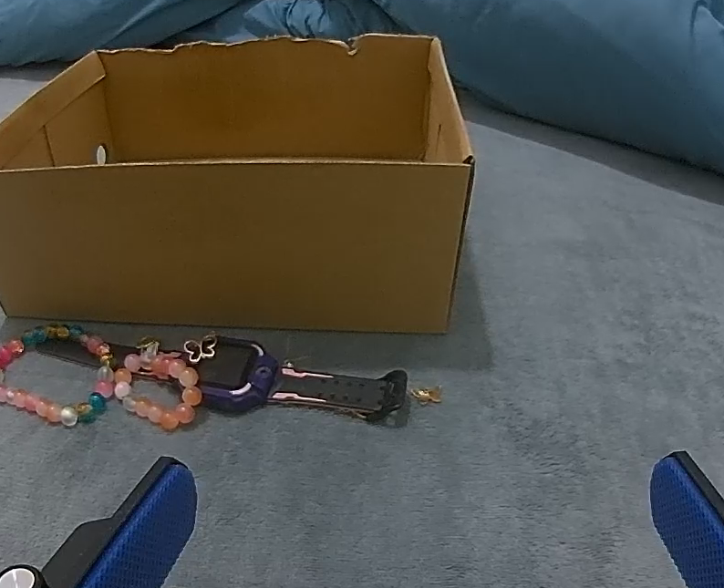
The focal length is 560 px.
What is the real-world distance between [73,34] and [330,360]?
0.682m

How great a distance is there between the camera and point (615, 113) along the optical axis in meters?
0.463

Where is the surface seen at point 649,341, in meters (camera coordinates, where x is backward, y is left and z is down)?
(-0.312, -0.175, 0.028)

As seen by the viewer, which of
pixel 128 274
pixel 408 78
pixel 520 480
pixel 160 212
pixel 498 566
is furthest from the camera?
pixel 408 78

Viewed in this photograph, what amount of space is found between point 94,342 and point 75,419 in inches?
2.16

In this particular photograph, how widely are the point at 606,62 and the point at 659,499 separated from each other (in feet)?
1.424

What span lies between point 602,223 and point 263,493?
32.1 cm

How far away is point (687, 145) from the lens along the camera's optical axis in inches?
17.43

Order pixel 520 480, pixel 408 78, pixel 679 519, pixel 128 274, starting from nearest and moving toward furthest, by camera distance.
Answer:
1. pixel 679 519
2. pixel 520 480
3. pixel 128 274
4. pixel 408 78

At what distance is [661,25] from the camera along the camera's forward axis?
0.378 metres

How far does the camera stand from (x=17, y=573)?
66 mm

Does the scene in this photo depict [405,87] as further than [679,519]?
Yes

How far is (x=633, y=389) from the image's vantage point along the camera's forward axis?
0.283 meters

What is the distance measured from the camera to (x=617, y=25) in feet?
1.303

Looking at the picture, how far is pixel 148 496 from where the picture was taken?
0.302 ft

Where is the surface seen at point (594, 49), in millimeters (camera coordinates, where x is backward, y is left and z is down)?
(-422, -194, -213)

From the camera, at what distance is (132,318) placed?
1.041 ft

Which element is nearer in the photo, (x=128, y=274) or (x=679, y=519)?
(x=679, y=519)

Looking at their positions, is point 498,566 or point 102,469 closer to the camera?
point 498,566

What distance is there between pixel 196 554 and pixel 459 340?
0.594 ft

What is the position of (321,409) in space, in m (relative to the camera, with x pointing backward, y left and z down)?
(-0.274, 0.020, 0.057)

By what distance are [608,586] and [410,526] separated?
0.290 feet

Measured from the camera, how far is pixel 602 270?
364 mm
